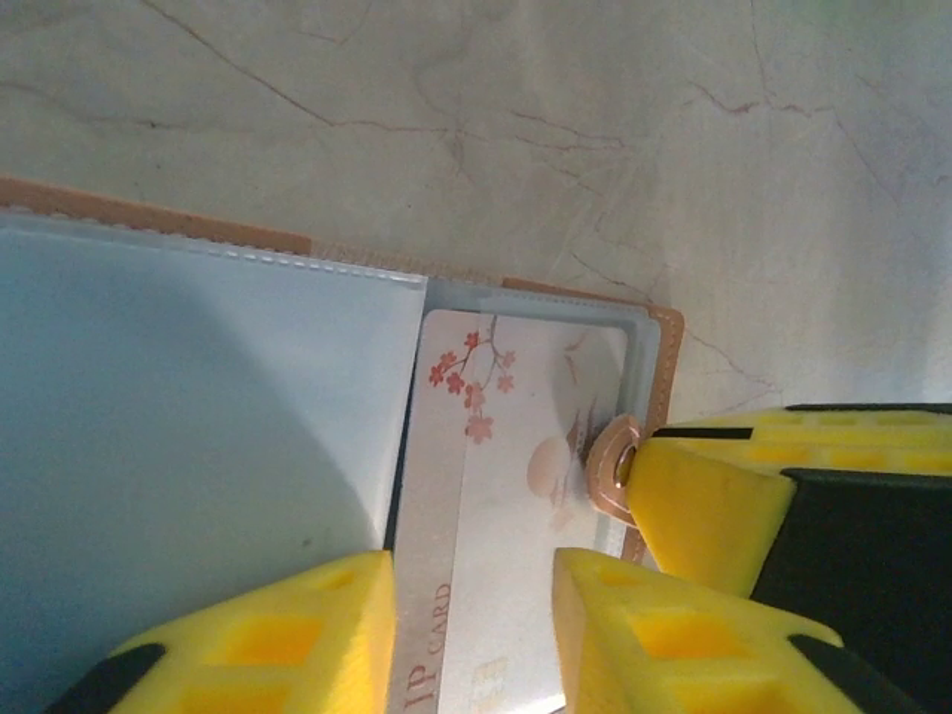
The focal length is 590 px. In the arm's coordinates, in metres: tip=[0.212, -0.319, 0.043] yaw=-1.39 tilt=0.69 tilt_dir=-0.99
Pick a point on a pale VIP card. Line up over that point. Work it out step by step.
Pale VIP card: at (513, 393)
Going straight down, the gripper lands at: (426, 545)
Gap right in the picture ≈ 0.020 m
Gap up in the picture ≈ 0.025 m
Picture right, in the arm's axes = (cos(yaw), sin(yaw)) = (cos(-1.39), sin(-1.39)) = (0.180, -0.984)
Picture up, in the arm's axes = (-sin(yaw), cos(yaw)) = (0.984, 0.180)
Move = gap right · picture right + gap up · picture up = 0.020 · (0.180, -0.984) + 0.025 · (0.984, 0.180) = (0.028, -0.015) m
Goal = tip + move = (0.212, -0.319) + (0.028, -0.015) = (0.240, -0.334) m
Distance to move = √(0.028² + (-0.015)²) = 0.032 m
Lined up to begin with (within 0.02 m)? 0.032 ≥ 0.02, so no
